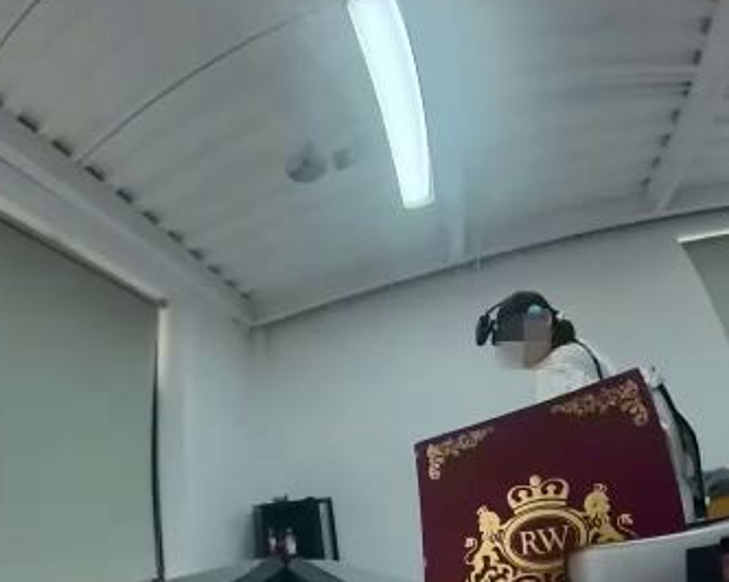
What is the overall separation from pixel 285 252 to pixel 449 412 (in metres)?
1.80

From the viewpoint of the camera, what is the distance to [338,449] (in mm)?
2463

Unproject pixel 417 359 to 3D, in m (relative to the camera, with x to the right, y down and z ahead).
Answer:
(0.442, 0.552, 2.732)

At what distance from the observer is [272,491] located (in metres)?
2.34

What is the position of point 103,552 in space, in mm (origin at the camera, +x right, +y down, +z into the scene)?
(-1302, 1276, 973)

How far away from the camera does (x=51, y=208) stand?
134.0cm

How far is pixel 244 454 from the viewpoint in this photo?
7.288ft

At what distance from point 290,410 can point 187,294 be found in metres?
1.32

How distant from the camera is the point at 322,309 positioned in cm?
313.5

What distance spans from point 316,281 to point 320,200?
94.1cm

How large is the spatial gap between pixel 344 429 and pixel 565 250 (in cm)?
249.1

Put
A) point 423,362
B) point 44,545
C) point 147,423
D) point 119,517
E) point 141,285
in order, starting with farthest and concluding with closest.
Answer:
point 423,362 > point 141,285 > point 147,423 > point 119,517 > point 44,545

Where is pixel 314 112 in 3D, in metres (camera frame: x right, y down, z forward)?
(-0.230, -0.965, 1.770)

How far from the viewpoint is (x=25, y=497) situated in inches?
29.49

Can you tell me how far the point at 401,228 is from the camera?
8.979 ft

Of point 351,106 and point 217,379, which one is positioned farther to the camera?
point 217,379

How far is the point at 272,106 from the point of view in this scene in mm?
1669

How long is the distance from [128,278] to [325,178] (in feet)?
4.75

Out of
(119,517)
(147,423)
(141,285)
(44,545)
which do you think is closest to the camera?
(44,545)

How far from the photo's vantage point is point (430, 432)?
2.43 meters

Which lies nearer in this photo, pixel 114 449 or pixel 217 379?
pixel 114 449

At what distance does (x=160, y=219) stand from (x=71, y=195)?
2.118ft

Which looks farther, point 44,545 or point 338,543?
point 338,543
